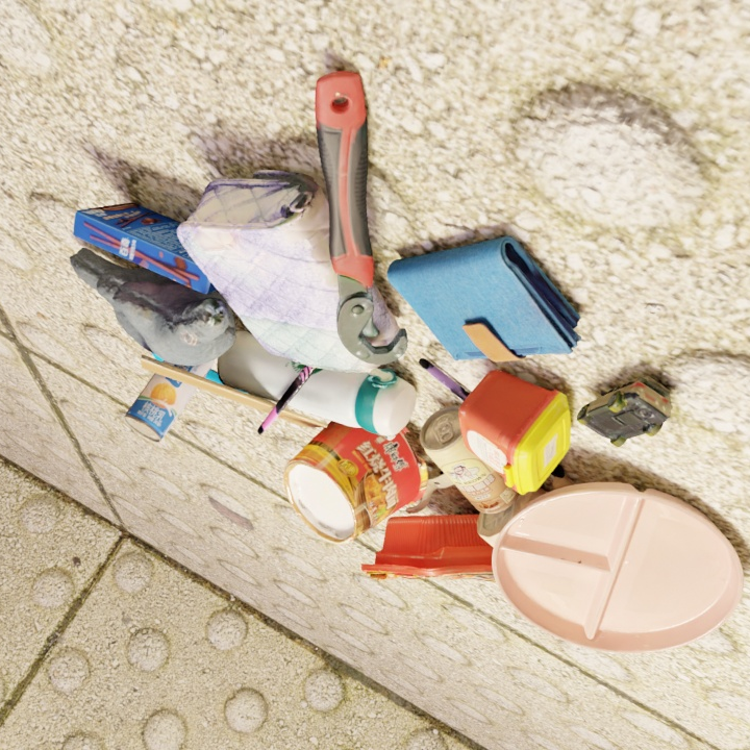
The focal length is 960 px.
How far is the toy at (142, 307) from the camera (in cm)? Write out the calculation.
Opposite edges: (74, 271), (237, 328)
Real size ≈ 17.9 cm
Size in pixels = √((237 − 74)² + (328 − 271)²) = 173 px
Depth = focal length × real size ÷ size in pixels = 960 × 17.9 ÷ 173 = 99.3 cm
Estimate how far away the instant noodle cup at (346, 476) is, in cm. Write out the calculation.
Opposite edges: (294, 509), (408, 441)
Real size ≈ 14.7 cm
Size in pixels = √((408 − 294)² + (509 − 441)²) = 133 px
Depth = focal length × real size ÷ size in pixels = 960 × 14.7 ÷ 133 = 106.1 cm
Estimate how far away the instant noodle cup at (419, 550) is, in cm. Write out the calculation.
Opposite edges: (361, 565), (491, 562)
Real size ≈ 15.3 cm
Size in pixels = √((491 − 361)² + (565 − 562)²) = 130 px
Depth = focal length × real size ÷ size in pixels = 960 × 15.3 ÷ 130 = 113.0 cm
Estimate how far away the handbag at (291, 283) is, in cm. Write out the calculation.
Opposite edges: (260, 171), (324, 370)
Real size ≈ 17.7 cm
Size in pixels = √((324 − 260)² + (370 − 171)²) = 209 px
Depth = focal length × real size ÷ size in pixels = 960 × 17.7 ÷ 209 = 81.3 cm
